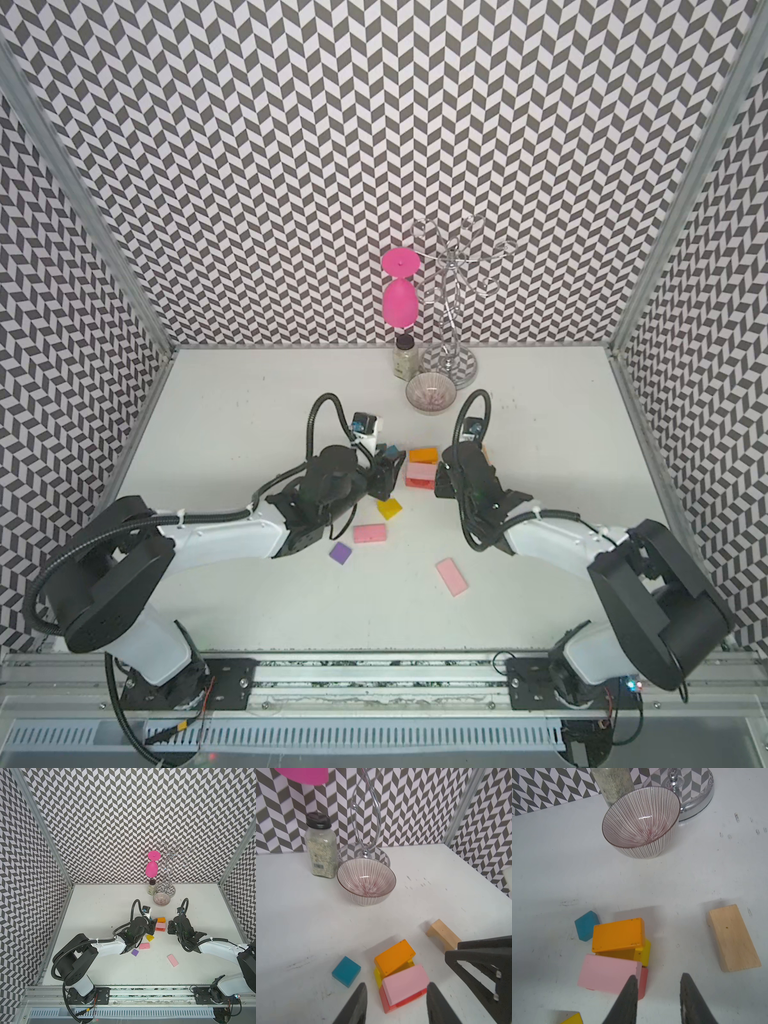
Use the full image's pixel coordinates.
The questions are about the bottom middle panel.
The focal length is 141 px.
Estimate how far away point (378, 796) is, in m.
0.41
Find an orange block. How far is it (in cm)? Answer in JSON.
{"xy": [394, 959], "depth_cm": 20.7}
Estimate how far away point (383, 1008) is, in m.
0.20
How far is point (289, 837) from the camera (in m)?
0.37
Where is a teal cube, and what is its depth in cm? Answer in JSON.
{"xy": [346, 974], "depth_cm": 20.6}
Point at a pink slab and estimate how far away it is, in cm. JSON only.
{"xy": [405, 982], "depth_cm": 19.0}
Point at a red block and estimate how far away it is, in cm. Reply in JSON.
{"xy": [395, 1006], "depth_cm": 18.7}
